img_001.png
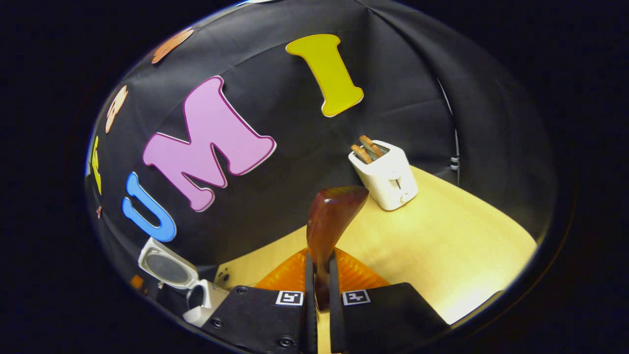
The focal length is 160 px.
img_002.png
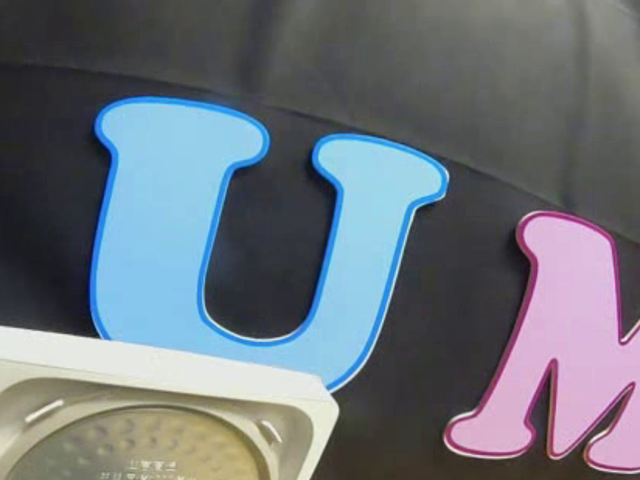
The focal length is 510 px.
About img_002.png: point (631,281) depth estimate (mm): 491
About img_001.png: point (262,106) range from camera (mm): 340
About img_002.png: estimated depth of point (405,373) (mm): 467
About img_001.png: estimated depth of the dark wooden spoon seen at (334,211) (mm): 93
